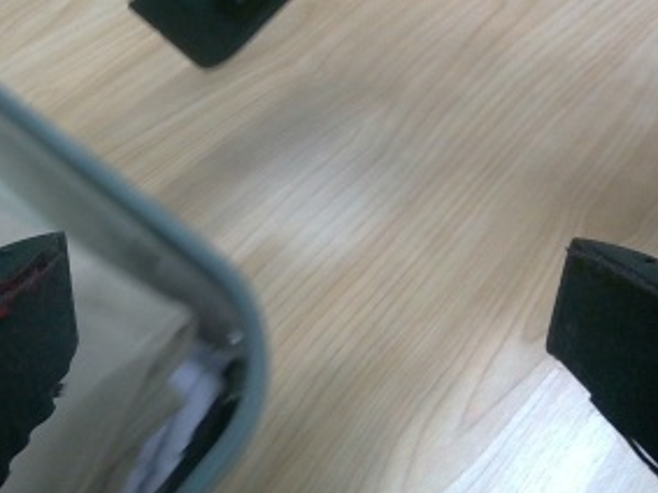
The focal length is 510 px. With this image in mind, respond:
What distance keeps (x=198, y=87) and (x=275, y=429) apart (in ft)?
0.650

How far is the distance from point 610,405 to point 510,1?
1.109 feet

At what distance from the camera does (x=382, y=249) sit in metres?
0.247

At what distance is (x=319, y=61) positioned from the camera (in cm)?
31.0

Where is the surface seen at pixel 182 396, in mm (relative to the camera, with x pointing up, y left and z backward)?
(-40, 39, -131)

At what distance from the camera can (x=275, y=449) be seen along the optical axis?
0.197 metres

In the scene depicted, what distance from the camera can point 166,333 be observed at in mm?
113

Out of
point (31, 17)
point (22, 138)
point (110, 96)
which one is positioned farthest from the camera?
point (31, 17)

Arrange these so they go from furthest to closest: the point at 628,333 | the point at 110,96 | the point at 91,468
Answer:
the point at 110,96 → the point at 91,468 → the point at 628,333

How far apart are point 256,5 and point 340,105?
189 millimetres

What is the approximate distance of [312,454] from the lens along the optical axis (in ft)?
0.650

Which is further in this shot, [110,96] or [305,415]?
[110,96]

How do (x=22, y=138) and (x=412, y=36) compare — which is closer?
(x=22, y=138)

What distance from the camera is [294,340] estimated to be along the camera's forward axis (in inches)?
8.67

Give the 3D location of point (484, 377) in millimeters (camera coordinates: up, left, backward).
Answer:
(-55, -64, -221)

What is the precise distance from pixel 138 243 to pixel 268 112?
0.157 m

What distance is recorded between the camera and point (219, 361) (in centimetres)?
14.0

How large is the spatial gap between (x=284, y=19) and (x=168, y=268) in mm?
239

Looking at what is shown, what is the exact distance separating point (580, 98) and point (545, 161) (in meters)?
0.057

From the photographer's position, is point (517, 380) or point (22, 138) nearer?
point (22, 138)

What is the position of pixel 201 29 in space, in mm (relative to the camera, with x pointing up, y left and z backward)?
(48, 28, -108)

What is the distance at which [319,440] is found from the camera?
0.201 meters

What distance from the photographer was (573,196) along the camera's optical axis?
0.898 ft
